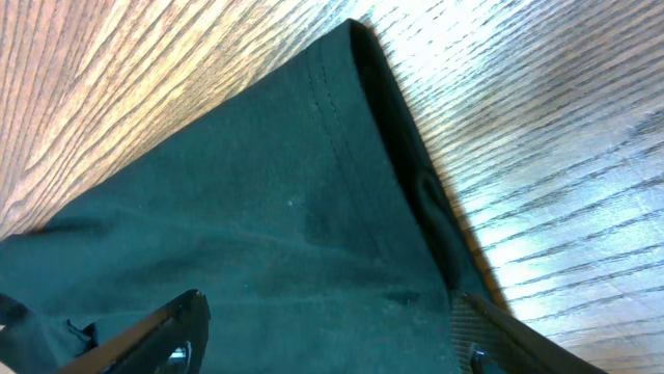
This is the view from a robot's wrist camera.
Q1. Am I, at my fingertips, closer than 0.041 m to the black fabric seen at 256,214?
A1. No

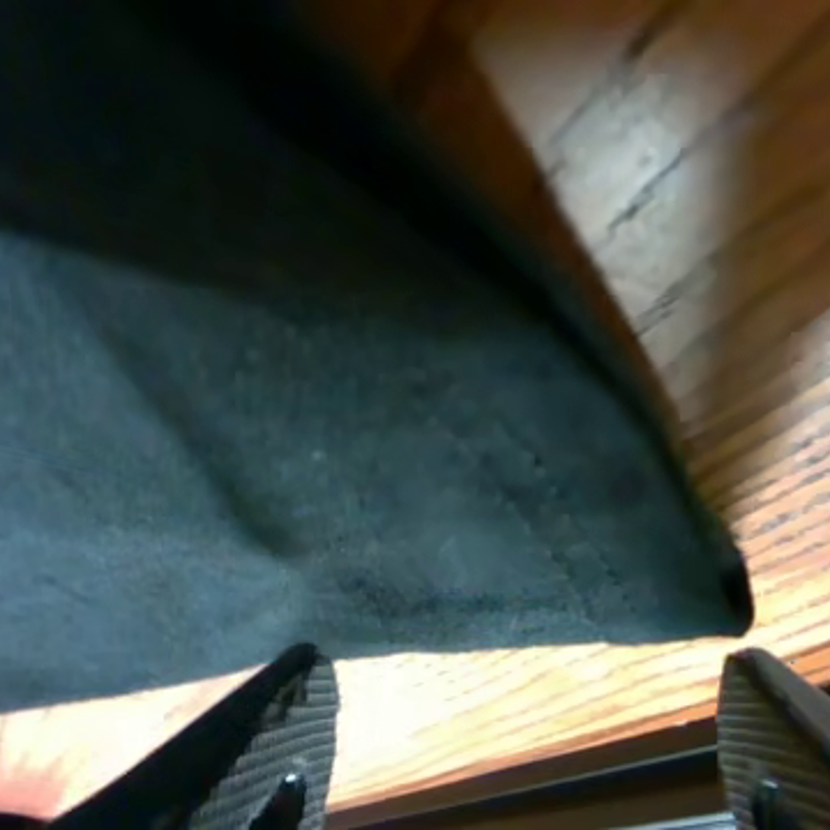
Q2. Am I, at my fingertips, closer than 0.1 m to the black fabric seen at 206,429?
A2. Yes

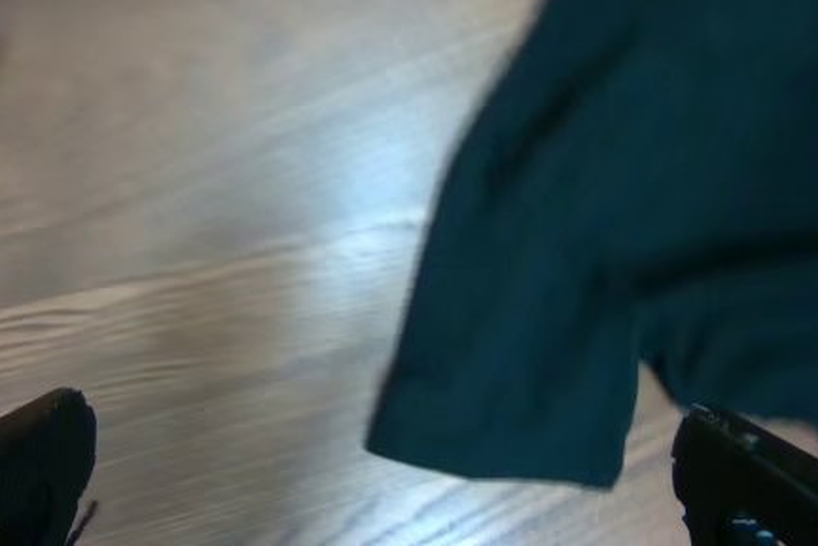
Q3. Am I, at my fingertips, closer than 0.7 m to the black fabric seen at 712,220?
A3. Yes

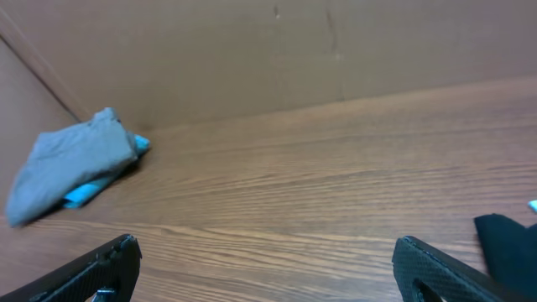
Q4. Am I, at my fingertips, closer than 0.63 m to the black fabric seen at 508,240?
A4. Yes

